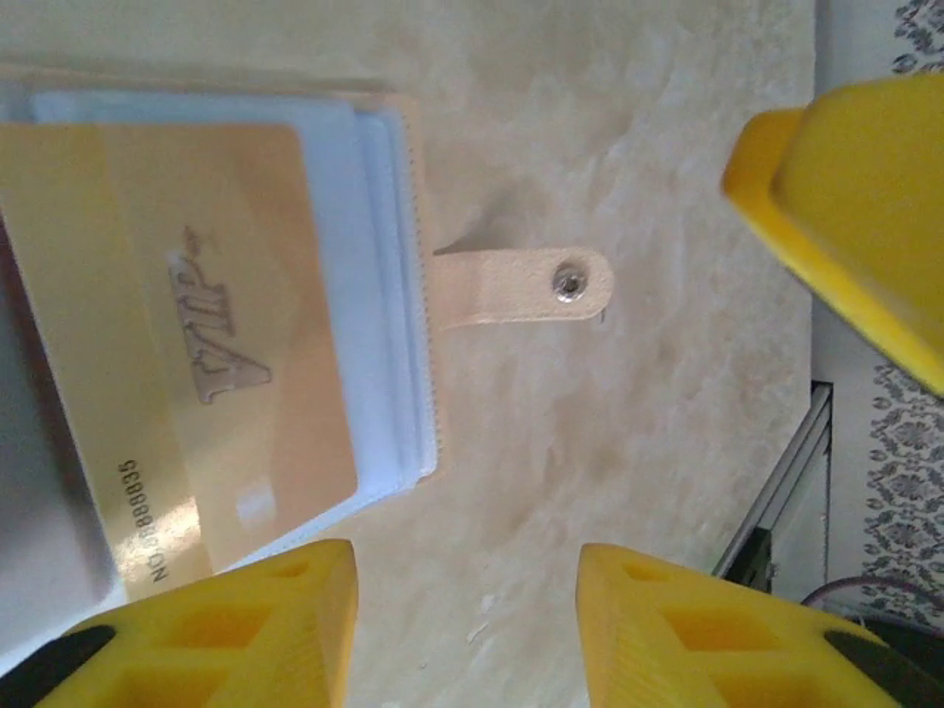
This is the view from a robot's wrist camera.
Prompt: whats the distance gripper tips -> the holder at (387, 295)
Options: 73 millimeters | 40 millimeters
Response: 73 millimeters

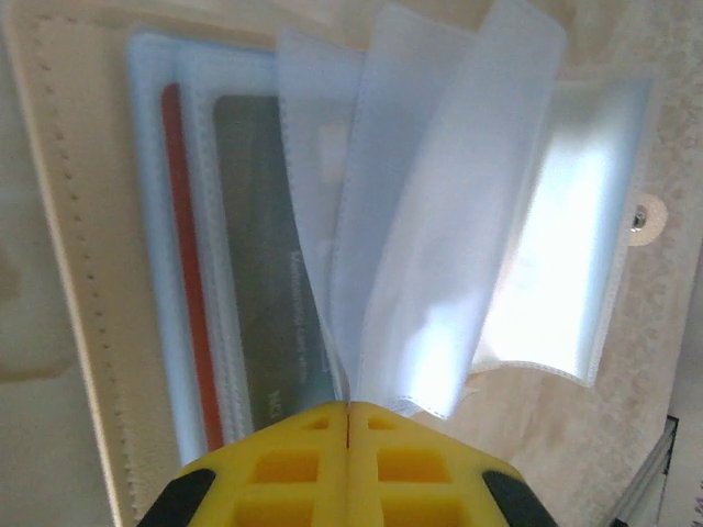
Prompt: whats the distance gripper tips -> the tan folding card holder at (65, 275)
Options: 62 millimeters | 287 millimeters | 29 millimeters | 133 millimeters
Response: 62 millimeters

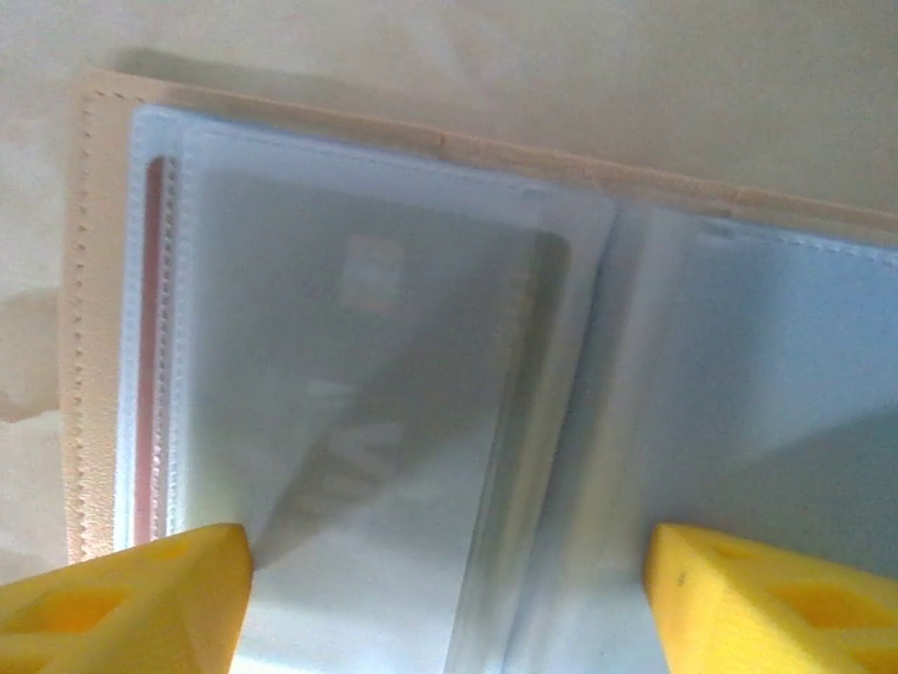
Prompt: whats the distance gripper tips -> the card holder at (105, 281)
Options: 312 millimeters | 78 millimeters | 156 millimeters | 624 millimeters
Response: 78 millimeters

